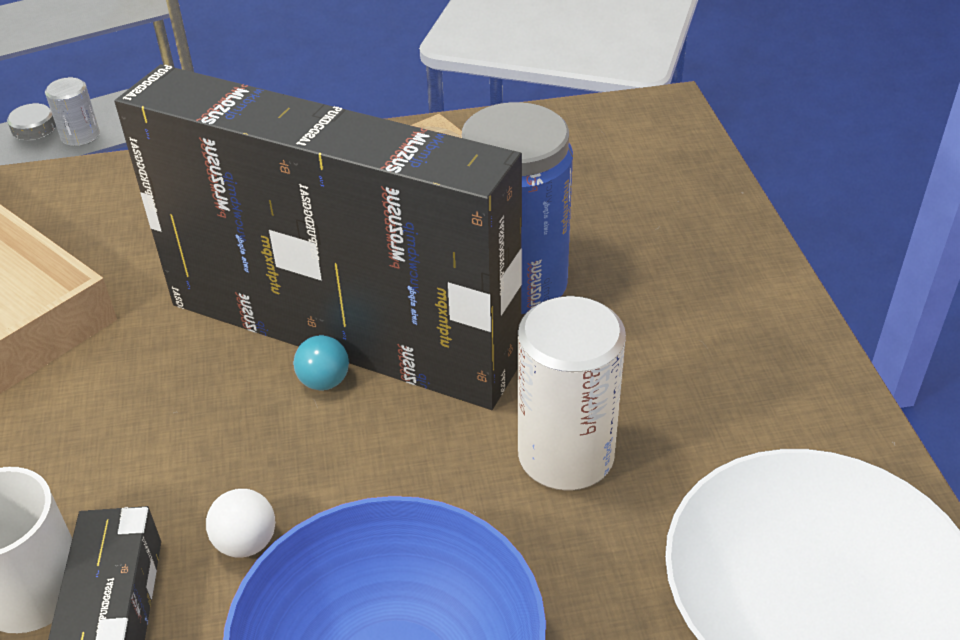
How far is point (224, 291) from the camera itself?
0.84 meters

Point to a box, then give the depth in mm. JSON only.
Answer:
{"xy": [333, 228], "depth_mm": 742}

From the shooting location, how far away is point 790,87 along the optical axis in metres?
2.66

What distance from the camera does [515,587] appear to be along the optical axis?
640mm

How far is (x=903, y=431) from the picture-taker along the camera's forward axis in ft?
2.54

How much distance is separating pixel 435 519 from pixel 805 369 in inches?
12.52

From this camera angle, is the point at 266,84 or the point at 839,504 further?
the point at 266,84

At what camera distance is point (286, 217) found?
0.76m

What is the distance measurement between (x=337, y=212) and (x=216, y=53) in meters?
2.27

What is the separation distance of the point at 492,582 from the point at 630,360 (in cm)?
23.9

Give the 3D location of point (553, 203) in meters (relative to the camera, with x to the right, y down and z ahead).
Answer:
(0.053, -0.084, 0.799)

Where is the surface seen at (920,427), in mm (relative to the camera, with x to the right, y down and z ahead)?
(745, 182, 1872)

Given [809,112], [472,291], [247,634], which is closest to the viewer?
[247,634]

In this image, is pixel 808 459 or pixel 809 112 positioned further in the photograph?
pixel 809 112

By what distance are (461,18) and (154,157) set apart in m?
1.31

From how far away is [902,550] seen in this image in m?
0.68

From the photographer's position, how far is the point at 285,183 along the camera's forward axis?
2.409 ft

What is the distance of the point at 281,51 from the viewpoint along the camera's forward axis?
284.1 centimetres
